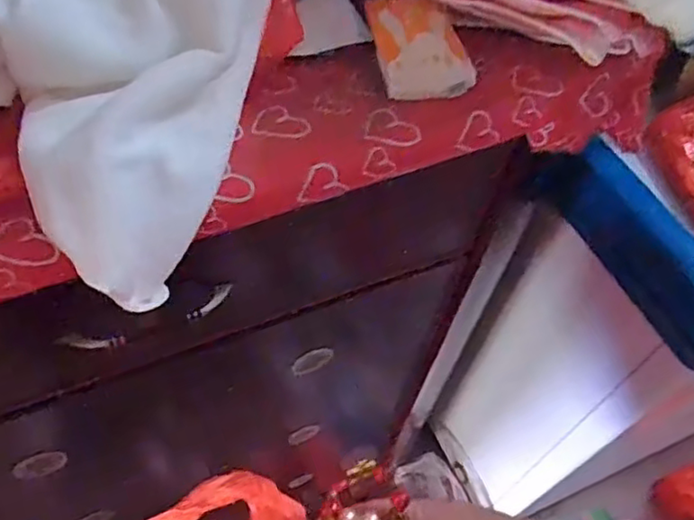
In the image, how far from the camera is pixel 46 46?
1.067 feet

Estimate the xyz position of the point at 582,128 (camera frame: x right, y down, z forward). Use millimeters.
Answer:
(165, -92, 458)

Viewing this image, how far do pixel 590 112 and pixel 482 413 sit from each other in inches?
26.87

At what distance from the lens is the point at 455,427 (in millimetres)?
1186

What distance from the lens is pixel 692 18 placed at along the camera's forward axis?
0.398m

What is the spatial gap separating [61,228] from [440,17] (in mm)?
264

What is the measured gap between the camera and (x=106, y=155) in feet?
1.020

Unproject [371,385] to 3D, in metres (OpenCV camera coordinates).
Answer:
(0.048, 0.250, 1.253)

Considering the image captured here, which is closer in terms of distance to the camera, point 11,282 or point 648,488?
point 11,282

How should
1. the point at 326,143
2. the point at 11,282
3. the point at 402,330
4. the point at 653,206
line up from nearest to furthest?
1. the point at 11,282
2. the point at 326,143
3. the point at 653,206
4. the point at 402,330

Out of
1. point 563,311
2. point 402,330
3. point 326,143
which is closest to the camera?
point 326,143

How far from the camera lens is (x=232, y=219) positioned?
0.367 meters

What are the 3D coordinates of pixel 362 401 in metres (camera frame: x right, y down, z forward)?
(0.030, 0.283, 1.258)

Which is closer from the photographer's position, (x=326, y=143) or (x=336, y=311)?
(x=326, y=143)

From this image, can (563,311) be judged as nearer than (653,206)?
No

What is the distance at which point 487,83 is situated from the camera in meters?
0.407

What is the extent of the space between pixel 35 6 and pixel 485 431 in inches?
36.34

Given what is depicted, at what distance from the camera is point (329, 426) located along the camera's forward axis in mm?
1272

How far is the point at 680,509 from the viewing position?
4.025 feet

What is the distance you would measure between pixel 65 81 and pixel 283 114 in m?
0.120

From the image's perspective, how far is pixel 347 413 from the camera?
1265 millimetres

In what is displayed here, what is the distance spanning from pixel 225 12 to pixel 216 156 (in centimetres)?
7.5

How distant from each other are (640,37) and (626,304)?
33.8cm
